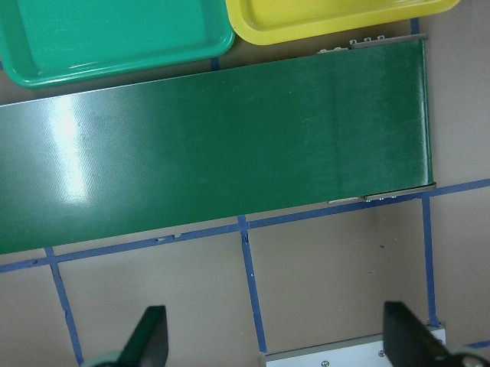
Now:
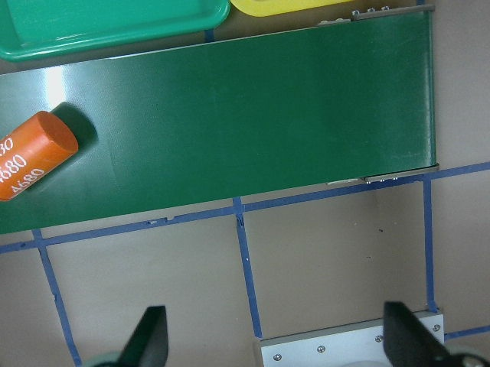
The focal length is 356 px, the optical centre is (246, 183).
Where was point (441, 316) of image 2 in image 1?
[443, 330]
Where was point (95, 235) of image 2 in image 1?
[105, 252]
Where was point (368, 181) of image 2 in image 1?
[368, 200]
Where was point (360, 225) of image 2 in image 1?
[361, 242]
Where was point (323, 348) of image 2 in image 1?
[327, 363]
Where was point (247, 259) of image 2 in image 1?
[252, 275]
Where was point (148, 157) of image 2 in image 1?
[157, 178]
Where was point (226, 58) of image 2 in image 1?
[231, 85]
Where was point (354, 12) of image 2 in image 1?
[351, 41]
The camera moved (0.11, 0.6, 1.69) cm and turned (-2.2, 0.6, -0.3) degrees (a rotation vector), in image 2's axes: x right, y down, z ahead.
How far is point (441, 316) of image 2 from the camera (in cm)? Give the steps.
In image 1: (443, 330)
Lens distortion: small
Without the rotation = (443, 330) rotated by (2.2, -0.6, 0.3) degrees = (435, 314)
Parallax in x = 435 - 441 = -6 px, too small to triangulate
Estimated depth ≈ 47.8 cm
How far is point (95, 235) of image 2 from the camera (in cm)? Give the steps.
In image 1: (105, 252)
Lens distortion: small
Without the rotation = (105, 252) rotated by (2.2, -0.6, 0.3) degrees = (101, 237)
Parallax in x = 101 - 95 = 6 px, too small to triangulate
Estimated depth ≈ 43.0 cm
